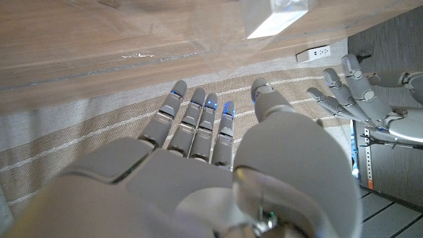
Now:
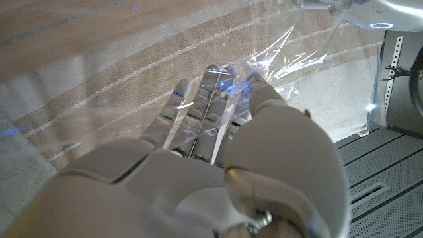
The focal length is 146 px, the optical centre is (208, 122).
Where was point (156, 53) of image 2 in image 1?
[156, 104]
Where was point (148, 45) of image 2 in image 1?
[150, 97]
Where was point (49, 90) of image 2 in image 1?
[43, 126]
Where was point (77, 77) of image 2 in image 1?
[76, 118]
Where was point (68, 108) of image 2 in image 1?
[55, 146]
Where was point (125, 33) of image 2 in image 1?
[132, 86]
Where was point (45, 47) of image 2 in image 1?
[57, 90]
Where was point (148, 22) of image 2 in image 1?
[154, 80]
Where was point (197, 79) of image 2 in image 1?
hidden
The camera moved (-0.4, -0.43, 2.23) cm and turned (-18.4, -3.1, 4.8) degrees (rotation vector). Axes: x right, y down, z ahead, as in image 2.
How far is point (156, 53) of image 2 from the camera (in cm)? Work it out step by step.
In image 1: (156, 104)
Lens distortion: small, but non-square pixels can throw off triangulation
Estimated depth: about 52.4 cm
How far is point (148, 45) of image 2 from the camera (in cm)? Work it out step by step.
In image 1: (150, 97)
Lens distortion: small, but non-square pixels can throw off triangulation
Estimated depth: about 51.1 cm
